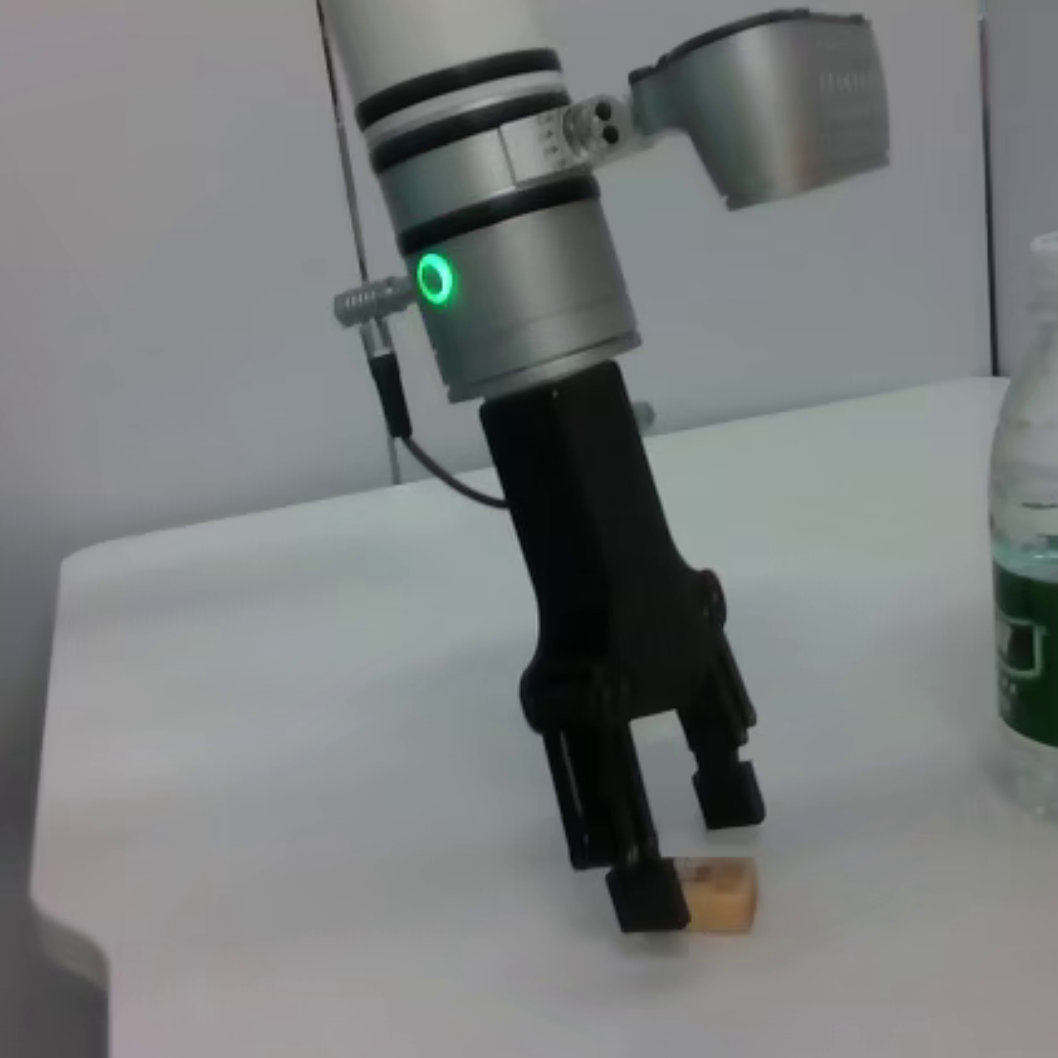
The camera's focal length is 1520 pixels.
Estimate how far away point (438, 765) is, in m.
0.558
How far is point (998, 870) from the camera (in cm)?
45.4
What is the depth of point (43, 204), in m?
0.838
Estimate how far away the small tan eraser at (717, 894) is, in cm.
42.6
